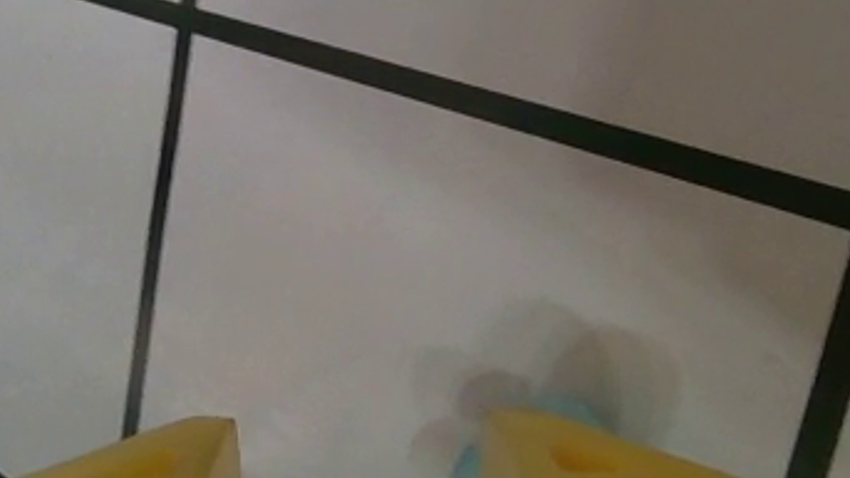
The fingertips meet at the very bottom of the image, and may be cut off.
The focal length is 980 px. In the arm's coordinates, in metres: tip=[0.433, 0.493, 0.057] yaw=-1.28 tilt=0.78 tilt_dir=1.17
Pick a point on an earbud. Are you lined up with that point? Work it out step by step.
Earbud: at (581, 382)
Going straight down, the gripper lands at: (533, 376)
Gap right in the image ~ 0.006 m
Gap up in the image ~ 0.000 m
Image right, in the arm's axes = (cos(yaw), sin(yaw)) = (cos(-1.28), sin(-1.28)) = (0.287, -0.958)
Image up, in the arm's axes = (-sin(yaw), cos(yaw)) = (0.958, 0.287)
Move = gap right * image right + gap up * image up = 0.006 * (0.287, -0.958) + 0.000 * (0.958, 0.287) = (0.002, -0.006) m
New position = tip + move = (0.433, 0.493) + (0.002, -0.006) = (0.435, 0.487) m
Distance to move = sqrt(0.002**2 + (-0.006)**2) = 0.006 m
Lined up (within 0.02 m)? 0.006 < 0.02, so yes
